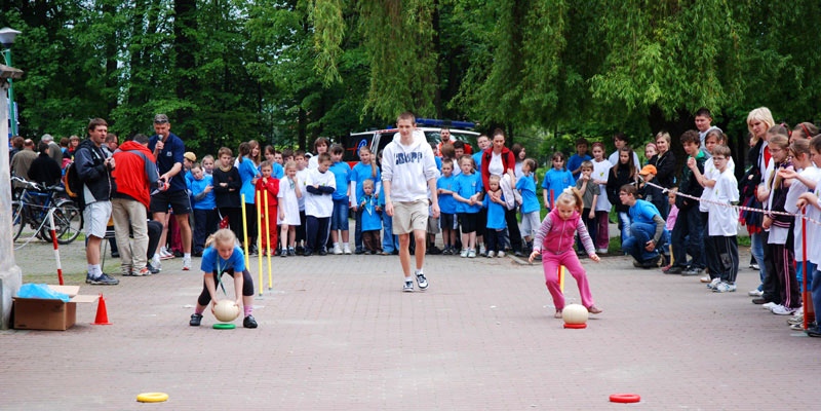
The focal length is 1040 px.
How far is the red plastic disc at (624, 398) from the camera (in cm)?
657.4
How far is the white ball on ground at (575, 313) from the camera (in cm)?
975.0
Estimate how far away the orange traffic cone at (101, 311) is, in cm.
1010.9
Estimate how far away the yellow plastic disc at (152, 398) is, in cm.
668.0
